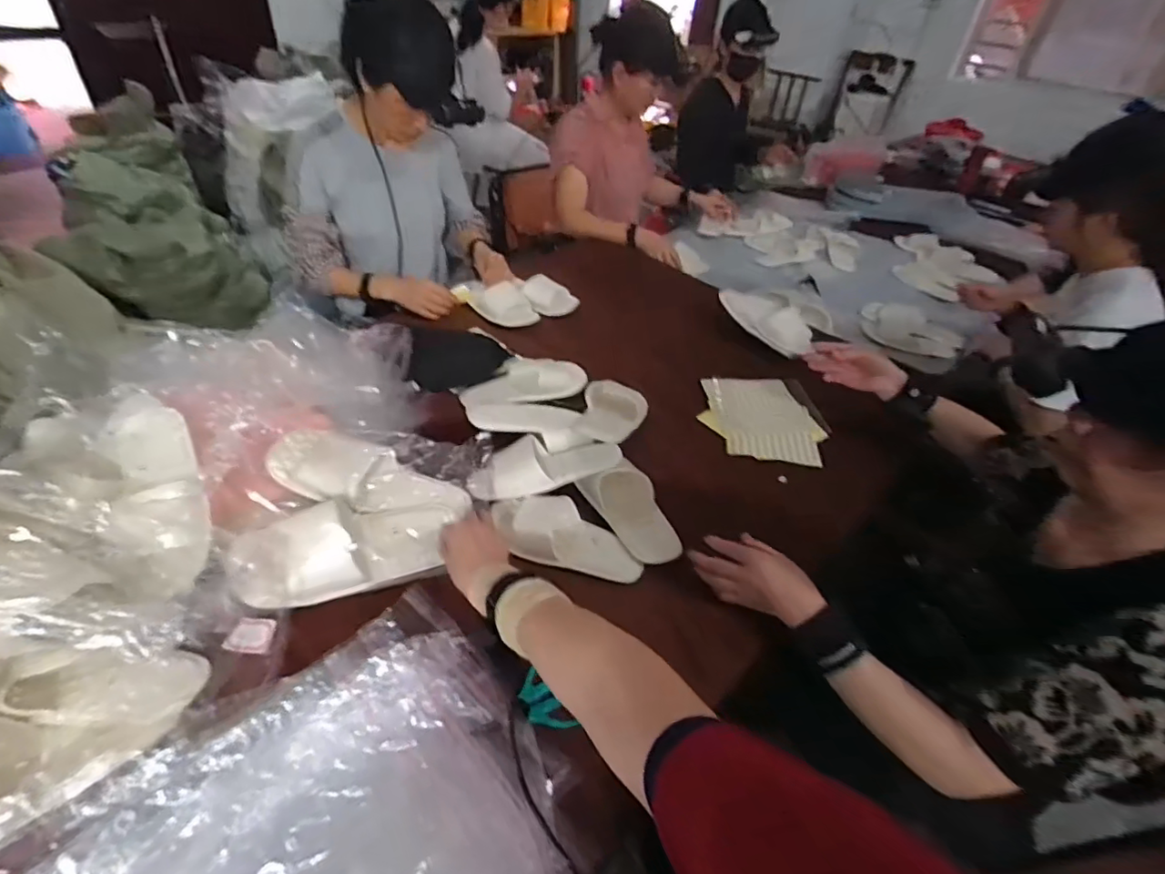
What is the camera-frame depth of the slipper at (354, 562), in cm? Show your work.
Opposite edges: (226, 576), (454, 516)
True span parallel to the image plane ≈ 29.5 cm
Span in the image = √((454 − 226)² + (576 − 516)²) = 236 px
Focal length ≈ 570 px
Depth = focal length × true span / span in the image = 570 × 29.5 / 236 = 71.2 cm
